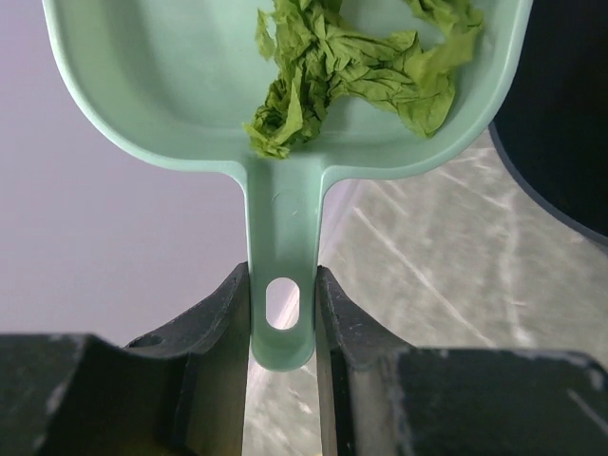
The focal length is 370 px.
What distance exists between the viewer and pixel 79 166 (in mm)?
362

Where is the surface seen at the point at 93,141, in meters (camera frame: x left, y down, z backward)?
(0.205, -0.088, -0.362)

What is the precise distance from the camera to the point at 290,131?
12.2 centimetres

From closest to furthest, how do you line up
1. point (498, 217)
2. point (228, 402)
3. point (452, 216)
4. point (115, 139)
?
point (228, 402), point (115, 139), point (498, 217), point (452, 216)

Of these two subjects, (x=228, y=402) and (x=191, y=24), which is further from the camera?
(x=191, y=24)

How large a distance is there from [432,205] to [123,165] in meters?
0.35

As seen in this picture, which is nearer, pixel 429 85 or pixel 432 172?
pixel 429 85

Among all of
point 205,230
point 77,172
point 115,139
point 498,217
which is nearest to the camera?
point 115,139

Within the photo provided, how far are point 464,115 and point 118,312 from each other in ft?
1.44

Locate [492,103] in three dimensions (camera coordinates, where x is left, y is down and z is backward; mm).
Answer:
(-58, -39, -114)

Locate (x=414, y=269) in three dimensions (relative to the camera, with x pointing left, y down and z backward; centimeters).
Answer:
(-13.5, 4.7, -45.0)

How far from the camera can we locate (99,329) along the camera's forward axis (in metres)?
0.43

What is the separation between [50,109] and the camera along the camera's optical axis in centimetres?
33.4

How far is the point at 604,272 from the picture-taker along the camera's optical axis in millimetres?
317

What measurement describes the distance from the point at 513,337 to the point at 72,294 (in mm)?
457

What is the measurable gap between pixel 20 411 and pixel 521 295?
407 mm

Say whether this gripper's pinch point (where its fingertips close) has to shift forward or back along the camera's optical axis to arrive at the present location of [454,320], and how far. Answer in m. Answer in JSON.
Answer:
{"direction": "forward", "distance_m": 0.248}

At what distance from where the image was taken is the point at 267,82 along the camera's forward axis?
0.14m

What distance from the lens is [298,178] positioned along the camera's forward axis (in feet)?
0.42

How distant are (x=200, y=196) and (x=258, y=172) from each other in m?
0.34

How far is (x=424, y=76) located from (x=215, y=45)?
7.4cm

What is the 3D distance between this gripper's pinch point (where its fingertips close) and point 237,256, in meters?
0.37

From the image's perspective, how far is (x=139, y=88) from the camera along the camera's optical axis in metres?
0.13

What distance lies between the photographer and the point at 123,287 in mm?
430

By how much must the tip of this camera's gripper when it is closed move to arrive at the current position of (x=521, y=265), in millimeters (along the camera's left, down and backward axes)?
(-223, 17, -217)

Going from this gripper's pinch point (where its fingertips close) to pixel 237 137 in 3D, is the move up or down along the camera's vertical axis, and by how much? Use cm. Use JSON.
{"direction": "up", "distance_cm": 5.2}

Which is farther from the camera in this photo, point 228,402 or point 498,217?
point 498,217
